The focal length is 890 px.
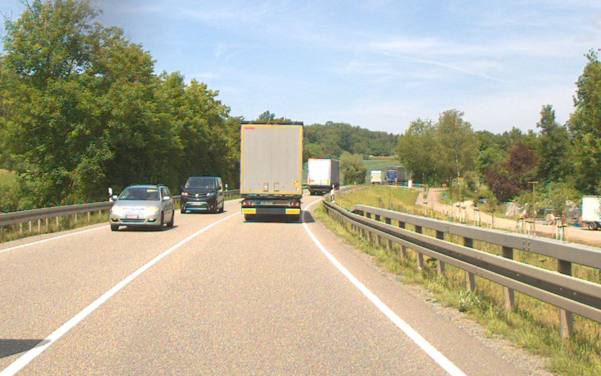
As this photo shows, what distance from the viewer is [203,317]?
1059cm

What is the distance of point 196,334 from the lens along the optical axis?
9.20 metres

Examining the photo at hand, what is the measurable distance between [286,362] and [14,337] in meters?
2.92

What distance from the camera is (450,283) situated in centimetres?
1367

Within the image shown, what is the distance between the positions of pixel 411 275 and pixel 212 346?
288 inches

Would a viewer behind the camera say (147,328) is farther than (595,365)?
Yes

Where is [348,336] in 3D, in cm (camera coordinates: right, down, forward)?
(50, 148, 932)

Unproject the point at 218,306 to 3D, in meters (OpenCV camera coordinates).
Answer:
(-1.05, 1.46, 11.45)

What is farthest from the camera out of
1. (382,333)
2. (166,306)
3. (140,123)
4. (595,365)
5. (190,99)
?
(190,99)

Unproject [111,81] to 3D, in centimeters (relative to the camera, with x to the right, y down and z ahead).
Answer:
(-1173, -628, 5482)

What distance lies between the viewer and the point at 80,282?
13888 millimetres

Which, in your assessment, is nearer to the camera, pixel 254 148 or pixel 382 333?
pixel 382 333

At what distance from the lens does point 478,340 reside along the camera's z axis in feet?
30.2

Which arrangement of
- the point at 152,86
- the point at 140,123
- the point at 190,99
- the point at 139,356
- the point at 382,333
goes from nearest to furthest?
the point at 139,356
the point at 382,333
the point at 140,123
the point at 152,86
the point at 190,99

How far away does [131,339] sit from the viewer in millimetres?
8966

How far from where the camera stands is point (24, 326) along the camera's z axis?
31.7 ft

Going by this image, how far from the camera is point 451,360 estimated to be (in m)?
8.13

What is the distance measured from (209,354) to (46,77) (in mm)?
47448

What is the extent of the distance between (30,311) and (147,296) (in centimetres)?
196

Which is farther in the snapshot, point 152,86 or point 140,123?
point 152,86

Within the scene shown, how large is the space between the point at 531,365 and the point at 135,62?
162 feet

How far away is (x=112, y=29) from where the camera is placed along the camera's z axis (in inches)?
2140

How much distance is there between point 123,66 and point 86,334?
45581 mm
